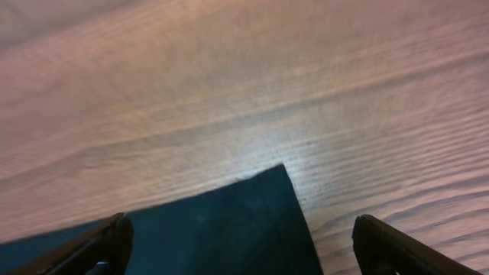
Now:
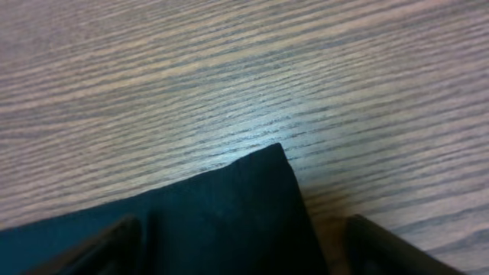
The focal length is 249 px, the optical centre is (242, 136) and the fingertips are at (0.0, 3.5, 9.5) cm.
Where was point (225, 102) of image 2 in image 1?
[249, 139]
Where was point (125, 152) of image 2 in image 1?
[188, 169]
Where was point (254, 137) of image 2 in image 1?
[268, 159]
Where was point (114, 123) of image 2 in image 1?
[180, 151]
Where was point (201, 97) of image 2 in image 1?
[235, 136]
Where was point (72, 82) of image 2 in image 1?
[153, 125]
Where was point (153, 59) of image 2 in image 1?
[204, 112]
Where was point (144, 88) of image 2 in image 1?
[199, 130]
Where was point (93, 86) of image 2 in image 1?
[166, 128]
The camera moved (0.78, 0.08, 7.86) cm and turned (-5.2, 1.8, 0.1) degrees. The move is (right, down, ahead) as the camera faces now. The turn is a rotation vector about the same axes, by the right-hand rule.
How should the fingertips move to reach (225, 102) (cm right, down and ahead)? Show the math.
Same point in image 1: (249, 139)
Lens distortion: small
Corrected for the turn = (249, 139) rotated by (5.2, -1.8, -0.1) degrees = (241, 116)
Disparity in x = 241 - 225 = 16 px
Pixels from centre = 241 - 242 = -1 px
Depth = (focal length * move right - pixels from centre * move ahead) / disparity = (249 * 0.78 - (-1) * 7.86) / 16 = (194.22 - (-7.86)) / 16 = 202.08 / 16 = 12.6 cm
Right of the camera = (x - centre x) * depth / focal length = (225 - 242) * 12.6 / 249 = -0.9 cm
Down from the camera = (y - centre y) * depth / focal length = (102 - 136) * 12.6 / 249 = -1.7 cm
From the fingertips = (right, down, depth) - fingertips = (-0.9, -1.7, 12.6) - (0.0, 3.5, 9.5) = (-0.9, -5.2, 3.1) cm
Is that point where the fingertips would close? no
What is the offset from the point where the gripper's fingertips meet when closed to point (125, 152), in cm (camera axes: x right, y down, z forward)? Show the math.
Same point in image 1: (188, 169)
Lens distortion: small
Corrected for the turn = (188, 169) rotated by (5.2, -1.8, -0.1) degrees = (180, 146)
Disparity in x = 180 - 125 = 55 px
Pixels from centre = 180 - 242 = -62 px
Depth = (focal length * move right - pixels from centre * move ahead) / disparity = (249 * 0.78 - (-62) * 7.86) / 55 = (194.22 - (-487.32)) / 55 = 681.54 / 55 = 12.4 cm
Right of the camera = (x - centre x) * depth / focal length = (125 - 242) * 12.4 / 249 = -5.8 cm
Down from the camera = (y - centre y) * depth / focal length = (152 - 136) * 12.4 / 249 = 0.8 cm
From the fingertips = (right, down, depth) - fingertips = (-5.8, 0.8, 12.4) - (0.0, 3.5, 9.5) = (-5.8, -2.7, 2.9) cm
Is that point where the fingertips would close? no
